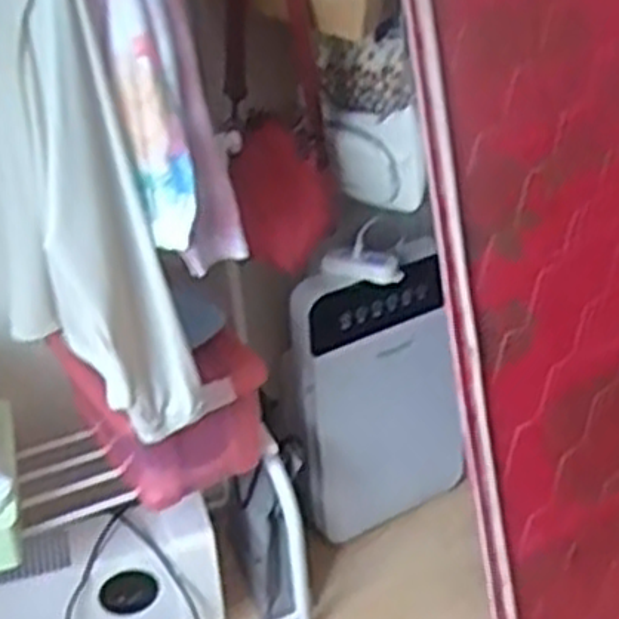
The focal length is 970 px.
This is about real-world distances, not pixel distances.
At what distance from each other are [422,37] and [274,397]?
0.731m

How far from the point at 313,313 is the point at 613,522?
1.956ft

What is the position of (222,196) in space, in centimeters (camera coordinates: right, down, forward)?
(-10.3, -13.4, 114.6)

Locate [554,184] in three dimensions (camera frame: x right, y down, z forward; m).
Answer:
(0.359, -0.184, 1.431)

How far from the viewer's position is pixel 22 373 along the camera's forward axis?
148.0cm

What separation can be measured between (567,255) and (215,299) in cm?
53.3

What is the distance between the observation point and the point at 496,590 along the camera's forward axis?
154.3 centimetres

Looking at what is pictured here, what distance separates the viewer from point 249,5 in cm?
137.6

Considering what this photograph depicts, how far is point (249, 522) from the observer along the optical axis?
1.672 m

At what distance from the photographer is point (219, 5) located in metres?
1.362

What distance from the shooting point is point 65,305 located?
4.295 feet

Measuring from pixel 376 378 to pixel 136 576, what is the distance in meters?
0.526

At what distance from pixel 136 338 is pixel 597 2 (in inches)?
31.68

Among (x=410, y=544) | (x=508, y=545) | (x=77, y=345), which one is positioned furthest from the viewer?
(x=410, y=544)

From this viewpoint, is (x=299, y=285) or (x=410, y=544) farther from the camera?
(x=410, y=544)

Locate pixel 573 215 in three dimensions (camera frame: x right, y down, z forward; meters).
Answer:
(0.394, -0.141, 1.462)

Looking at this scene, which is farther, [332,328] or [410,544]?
[410,544]

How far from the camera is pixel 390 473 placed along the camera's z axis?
1.848 metres

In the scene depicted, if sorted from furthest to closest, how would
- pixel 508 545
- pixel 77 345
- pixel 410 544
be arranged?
pixel 410 544
pixel 508 545
pixel 77 345

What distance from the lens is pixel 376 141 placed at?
4.675ft

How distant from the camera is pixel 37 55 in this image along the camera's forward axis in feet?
3.638

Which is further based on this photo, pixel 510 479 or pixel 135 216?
pixel 510 479

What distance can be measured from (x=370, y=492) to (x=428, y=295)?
41.1cm
